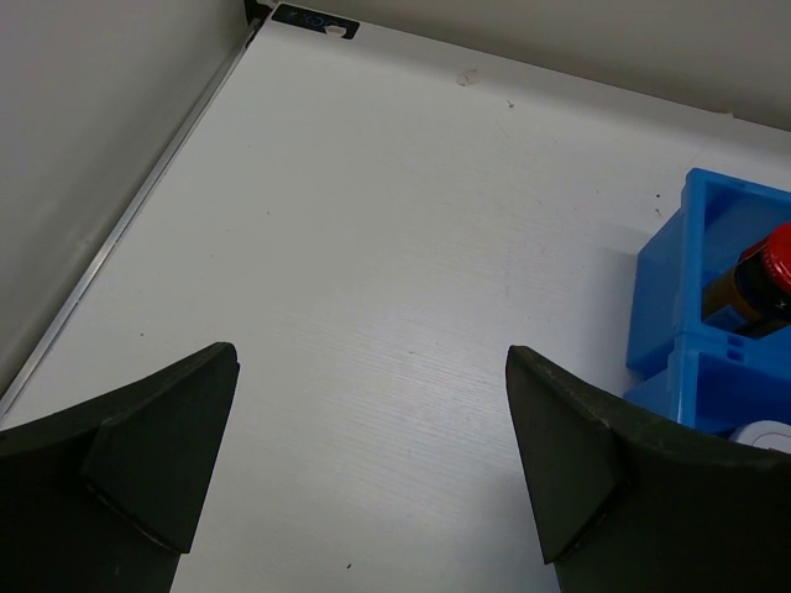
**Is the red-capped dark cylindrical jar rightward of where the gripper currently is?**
Yes

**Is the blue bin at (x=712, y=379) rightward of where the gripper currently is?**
Yes

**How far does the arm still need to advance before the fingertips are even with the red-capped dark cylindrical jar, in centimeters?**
Around 14.5 cm

